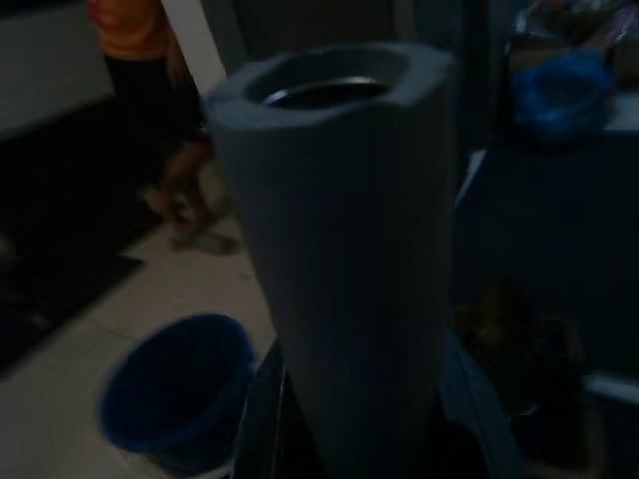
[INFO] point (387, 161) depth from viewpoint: 5.1 cm
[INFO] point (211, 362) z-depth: 87.1 cm
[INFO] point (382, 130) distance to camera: 5.0 cm
